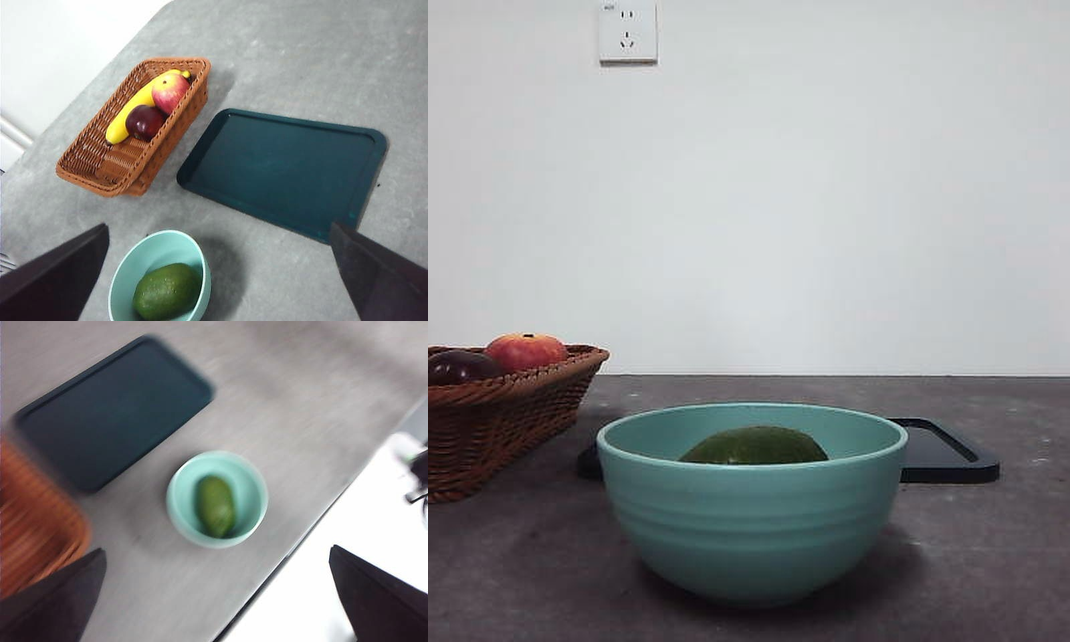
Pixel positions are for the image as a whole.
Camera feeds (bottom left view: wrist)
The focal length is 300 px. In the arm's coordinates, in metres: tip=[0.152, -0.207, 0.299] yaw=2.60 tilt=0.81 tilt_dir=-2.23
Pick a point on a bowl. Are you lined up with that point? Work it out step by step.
Bowl: at (178, 515)
Spot straight below the gripper: (193, 603)
Error right in the image ≈ -0.023 m
Error up in the image ≈ 0.096 m
Image right, in the arm's axes = (cos(yaw), sin(yaw)) = (cos(2.60), sin(2.60)) = (-0.857, 0.516)
Image up, in the arm's axes = (-sin(yaw), cos(yaw)) = (-0.516, -0.857)
Move = error right * image right + error up * image up = -0.023 * (-0.857, 0.516) + 0.096 * (-0.516, -0.857) = (-0.030, -0.094) m
Goal = tip + move = (0.152, -0.207) + (-0.030, -0.094) = (0.122, -0.301) m
Distance to move = sqrt((-0.030)^2 + (-0.094)^2) = 0.099 m
Lined up (within 0.02 m)? 0.099 >= 0.02, so no
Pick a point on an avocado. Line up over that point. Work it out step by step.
Avocado: at (215, 506)
Spot straight below the gripper: (193, 603)
Error right in the image ≈ 0.023 m
Error up in the image ≈ 0.109 m
Image right, in the arm's axes = (cos(yaw), sin(yaw)) = (cos(2.60), sin(2.60)) = (-0.857, 0.516)
Image up, in the arm's axes = (-sin(yaw), cos(yaw)) = (-0.516, -0.857)
Move = error right * image right + error up * image up = 0.023 * (-0.857, 0.516) + 0.109 * (-0.516, -0.857) = (-0.076, -0.082) m
Goal = tip + move = (0.152, -0.207) + (-0.076, -0.082) = (0.076, -0.289) m
Distance to move = sqrt((-0.076)^2 + (-0.082)^2) = 0.112 m
Already lined up (within 0.02 m)? 0.112 >= 0.02, so no
